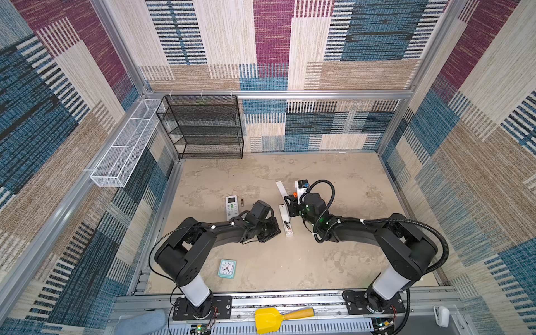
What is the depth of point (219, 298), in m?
0.759
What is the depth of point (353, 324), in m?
0.718
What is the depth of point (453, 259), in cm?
79.0
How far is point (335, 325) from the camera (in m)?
0.717
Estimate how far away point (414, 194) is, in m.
1.000
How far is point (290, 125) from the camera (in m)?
1.153
